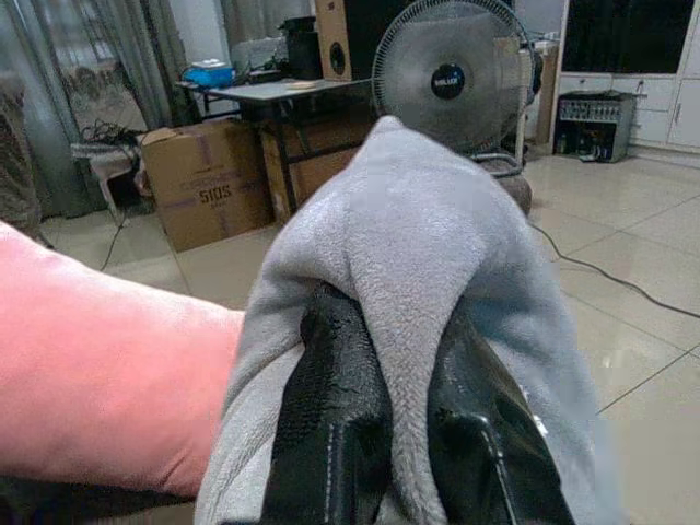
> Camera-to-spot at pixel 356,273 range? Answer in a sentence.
The depth is 71 mm.
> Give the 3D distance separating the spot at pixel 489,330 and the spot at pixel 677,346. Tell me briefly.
Around 1368 mm, point to point.
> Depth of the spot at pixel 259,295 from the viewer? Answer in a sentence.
That's 122 mm.
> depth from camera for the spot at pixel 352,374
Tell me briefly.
Looks like 62 mm.
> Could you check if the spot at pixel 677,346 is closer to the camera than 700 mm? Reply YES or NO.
NO
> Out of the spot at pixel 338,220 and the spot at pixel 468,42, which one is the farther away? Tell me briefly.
the spot at pixel 468,42
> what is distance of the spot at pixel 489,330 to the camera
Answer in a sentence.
I'd estimate 98 mm.
